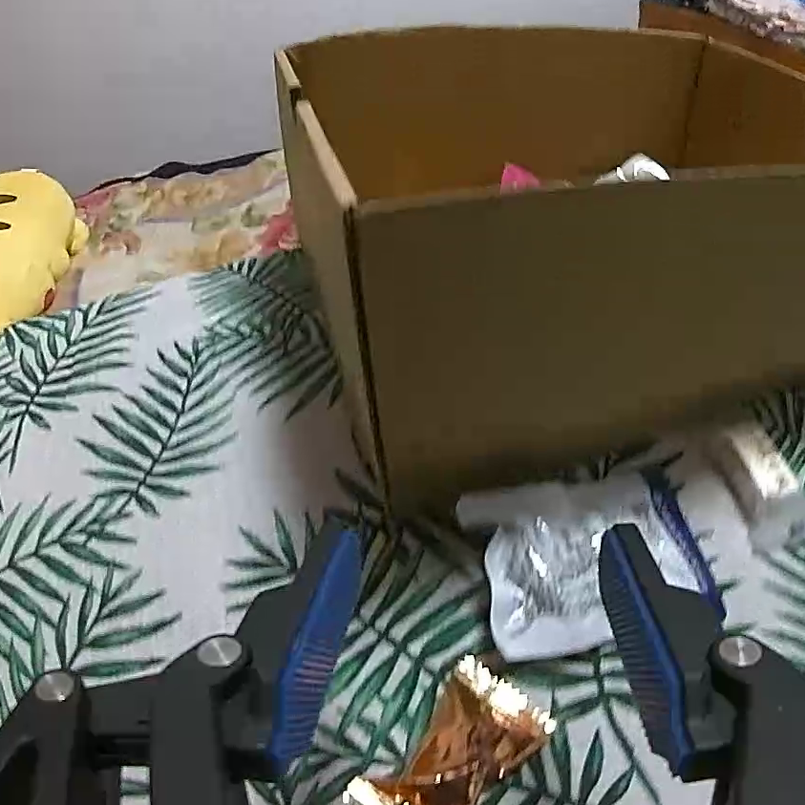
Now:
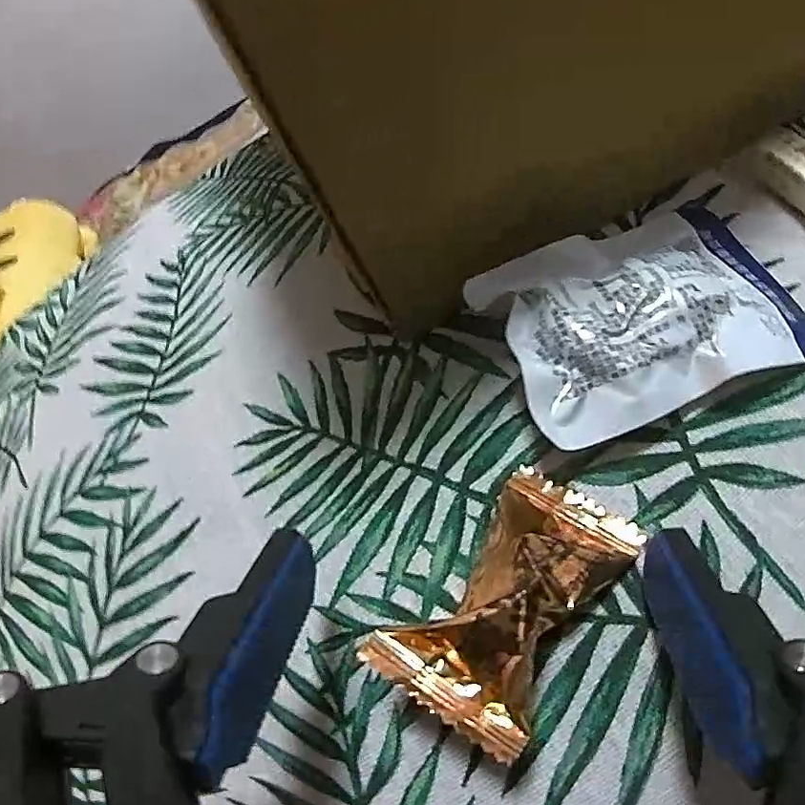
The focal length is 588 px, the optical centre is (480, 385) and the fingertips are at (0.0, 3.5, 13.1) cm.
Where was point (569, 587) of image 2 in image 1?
[500, 763]
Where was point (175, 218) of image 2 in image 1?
[195, 301]
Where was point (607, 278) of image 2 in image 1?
[572, 527]
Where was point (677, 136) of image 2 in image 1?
[654, 407]
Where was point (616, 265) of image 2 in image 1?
[581, 516]
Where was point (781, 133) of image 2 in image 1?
[746, 417]
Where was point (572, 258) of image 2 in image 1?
[547, 501]
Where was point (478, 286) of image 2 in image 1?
[470, 505]
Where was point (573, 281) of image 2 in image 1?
[545, 523]
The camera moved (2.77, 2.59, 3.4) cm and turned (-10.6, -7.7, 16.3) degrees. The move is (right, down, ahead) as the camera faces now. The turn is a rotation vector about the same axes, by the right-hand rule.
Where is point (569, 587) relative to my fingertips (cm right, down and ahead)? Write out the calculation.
In image 1: (500, 763)
Lens distortion: too large to triangulate
Depth ≈ 11.3 cm
Right of the camera ≈ 1.8 cm
Down from the camera ≈ 4.1 cm
Offset = (right, down, depth) − fingertips = (1.8, 4.1, 11.3) − (0.0, 3.5, 13.1) = (1.8, 0.6, -1.8) cm
Between the fingers? yes
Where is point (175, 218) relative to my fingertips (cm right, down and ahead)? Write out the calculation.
In image 1: (195, 301)
Lens distortion: too large to triangulate
Depth ≈ 26.5 cm
Right of the camera ≈ -15.8 cm
Down from the camera ≈ -8.7 cm
Offset = (right, down, depth) − fingertips = (-15.8, -8.7, 26.5) − (0.0, 3.5, 13.1) = (-15.8, -12.2, 13.4) cm
Between the fingers? no
